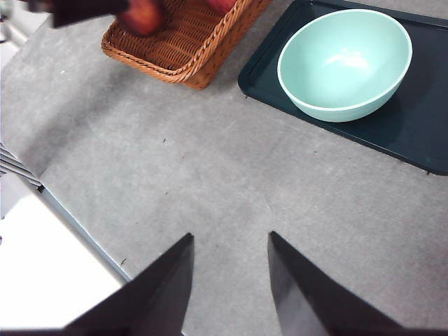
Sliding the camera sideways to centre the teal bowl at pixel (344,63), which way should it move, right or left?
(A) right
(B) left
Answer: (A) right
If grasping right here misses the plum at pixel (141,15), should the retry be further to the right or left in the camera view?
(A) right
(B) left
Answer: (B) left
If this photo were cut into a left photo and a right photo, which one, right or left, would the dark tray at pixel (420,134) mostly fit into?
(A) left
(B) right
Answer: (B) right
